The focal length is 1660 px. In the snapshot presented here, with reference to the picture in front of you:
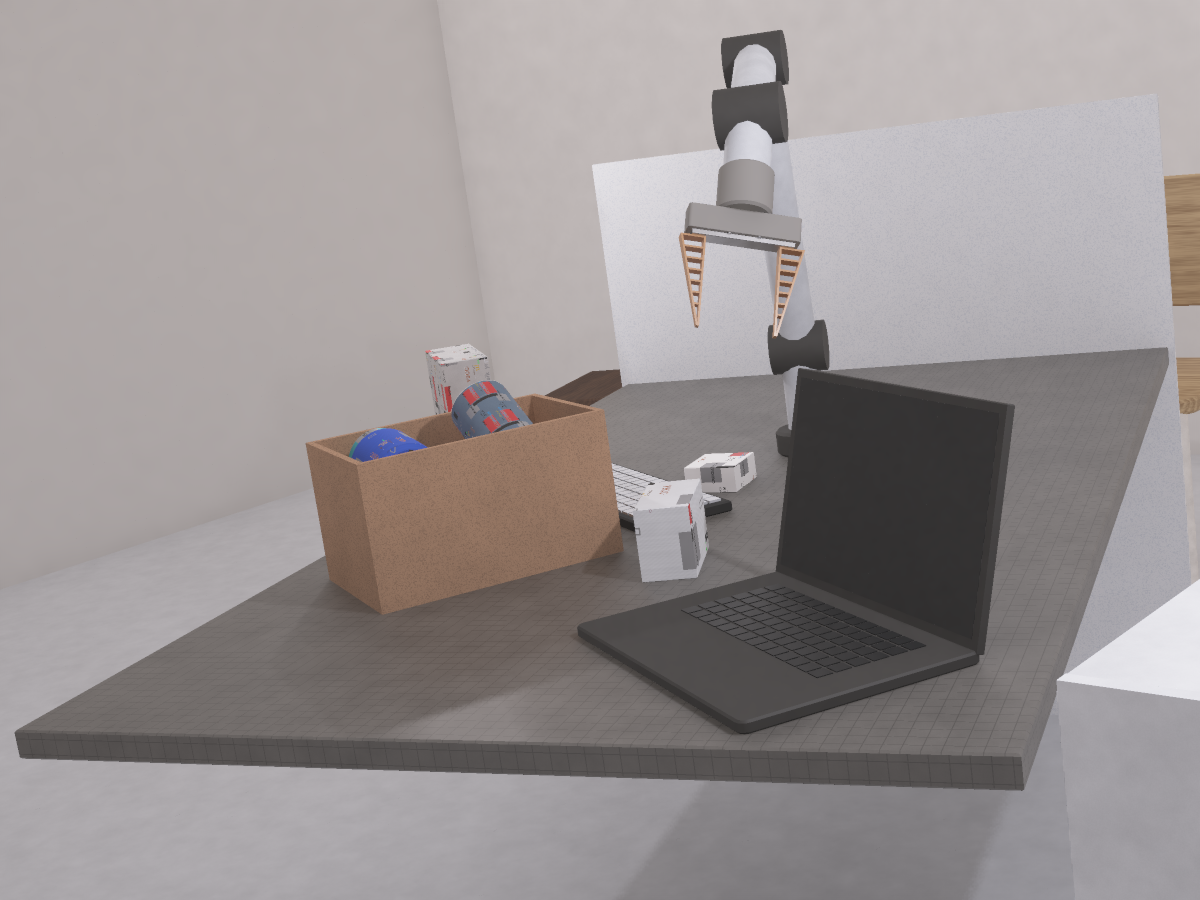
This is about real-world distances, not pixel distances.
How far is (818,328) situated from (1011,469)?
0.35 m

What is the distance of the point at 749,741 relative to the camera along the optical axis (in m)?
1.33

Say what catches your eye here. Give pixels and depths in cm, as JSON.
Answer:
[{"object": "laptop", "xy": [844, 562], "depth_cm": 162.0}]

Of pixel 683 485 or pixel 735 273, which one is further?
pixel 735 273

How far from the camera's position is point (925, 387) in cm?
267.1

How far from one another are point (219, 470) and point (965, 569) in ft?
14.34

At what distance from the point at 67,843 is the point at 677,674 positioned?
1902 millimetres

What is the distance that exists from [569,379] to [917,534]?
15.320 feet

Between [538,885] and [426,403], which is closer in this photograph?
[538,885]

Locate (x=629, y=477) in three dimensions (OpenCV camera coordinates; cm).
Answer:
(4.0, 3.7, 224.8)

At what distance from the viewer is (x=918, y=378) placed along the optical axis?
9.039ft

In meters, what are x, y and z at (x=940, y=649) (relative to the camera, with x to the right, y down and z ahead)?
(0.295, 0.173, 1.441)

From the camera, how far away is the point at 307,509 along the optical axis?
5473mm

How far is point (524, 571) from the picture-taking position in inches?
74.61

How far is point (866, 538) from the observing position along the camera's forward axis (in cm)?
158.6

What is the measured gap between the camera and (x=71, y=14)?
5066mm

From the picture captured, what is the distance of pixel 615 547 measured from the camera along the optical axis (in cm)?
194.2

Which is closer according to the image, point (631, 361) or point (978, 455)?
point (978, 455)
